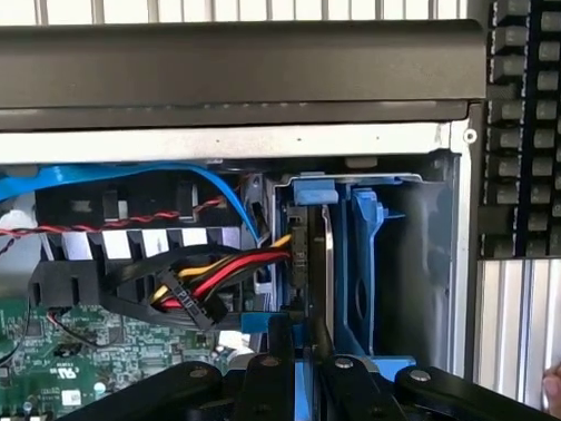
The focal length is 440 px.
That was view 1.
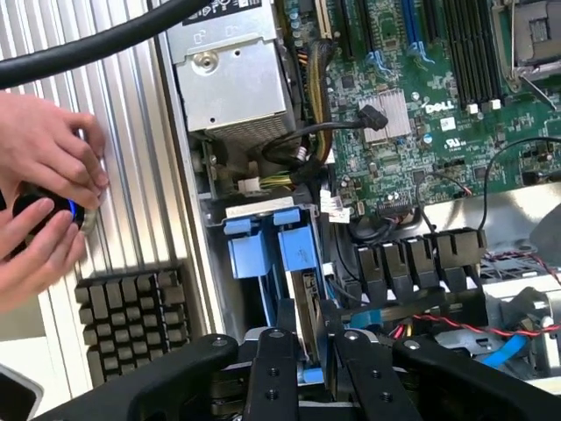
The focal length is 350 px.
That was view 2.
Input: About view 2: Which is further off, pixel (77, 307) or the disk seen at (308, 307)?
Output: Pixel (77, 307)
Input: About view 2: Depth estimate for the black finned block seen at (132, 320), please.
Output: About 0.375 meters
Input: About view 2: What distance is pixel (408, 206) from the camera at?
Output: About 0.345 meters
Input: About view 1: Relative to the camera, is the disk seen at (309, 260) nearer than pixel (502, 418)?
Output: No
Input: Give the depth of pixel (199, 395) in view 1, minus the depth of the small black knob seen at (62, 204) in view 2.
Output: -0.283 meters
